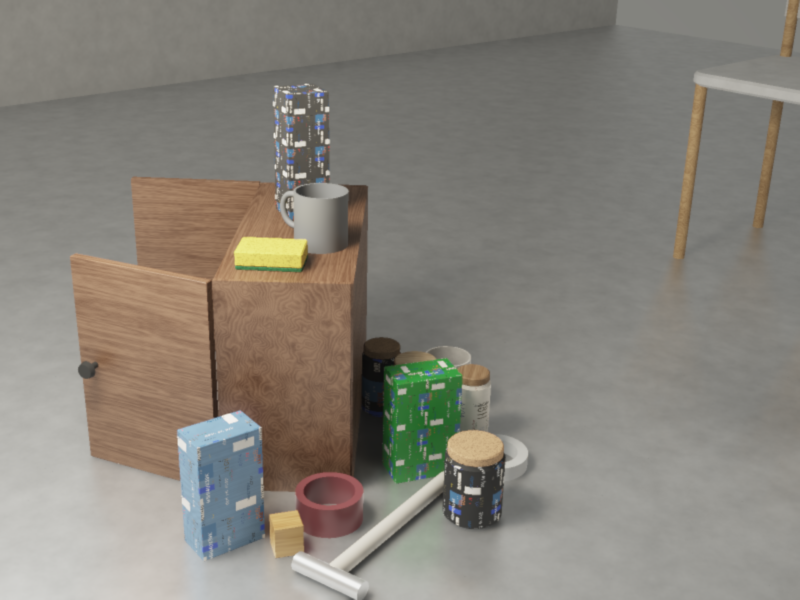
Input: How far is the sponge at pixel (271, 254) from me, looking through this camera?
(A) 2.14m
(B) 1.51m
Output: (B)
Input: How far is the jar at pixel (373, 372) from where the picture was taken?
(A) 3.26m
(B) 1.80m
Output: (B)
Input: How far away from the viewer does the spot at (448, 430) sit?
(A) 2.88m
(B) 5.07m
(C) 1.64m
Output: (C)
